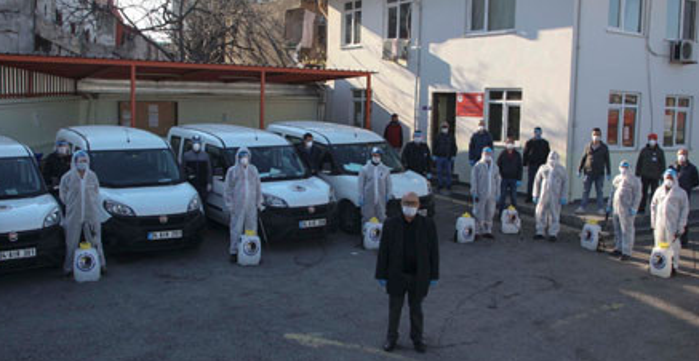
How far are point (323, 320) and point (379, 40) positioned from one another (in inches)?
585

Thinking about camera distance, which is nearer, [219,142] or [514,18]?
[219,142]

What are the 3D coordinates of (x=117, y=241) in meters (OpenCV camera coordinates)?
(-3.49, 0.93, 10.27)

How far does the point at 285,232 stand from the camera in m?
11.6

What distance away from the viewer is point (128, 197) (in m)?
10.5

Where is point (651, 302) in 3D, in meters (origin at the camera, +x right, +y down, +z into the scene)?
(4.15, 1.68, 9.37)

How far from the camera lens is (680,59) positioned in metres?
17.7

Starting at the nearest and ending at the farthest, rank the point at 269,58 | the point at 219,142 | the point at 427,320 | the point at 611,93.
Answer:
1. the point at 427,320
2. the point at 219,142
3. the point at 611,93
4. the point at 269,58

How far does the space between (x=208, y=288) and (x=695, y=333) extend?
20.4ft

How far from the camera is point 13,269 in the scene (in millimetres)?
9128

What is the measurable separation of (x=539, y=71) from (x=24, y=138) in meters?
12.4

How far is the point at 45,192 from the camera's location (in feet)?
33.5

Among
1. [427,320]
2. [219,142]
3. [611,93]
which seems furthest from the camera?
[611,93]

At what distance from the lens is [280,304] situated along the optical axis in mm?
8712

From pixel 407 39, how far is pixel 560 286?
12.0 metres

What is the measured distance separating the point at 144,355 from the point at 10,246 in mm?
3356

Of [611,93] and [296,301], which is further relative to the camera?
[611,93]

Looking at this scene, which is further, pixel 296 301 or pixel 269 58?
pixel 269 58

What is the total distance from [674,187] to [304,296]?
6.27 m

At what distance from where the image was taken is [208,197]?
13.0 metres

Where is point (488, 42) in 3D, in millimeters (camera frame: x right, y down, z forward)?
(3622, -3597, 18010)

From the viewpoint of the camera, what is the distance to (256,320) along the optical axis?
805 cm

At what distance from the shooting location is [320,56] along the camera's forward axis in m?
25.7
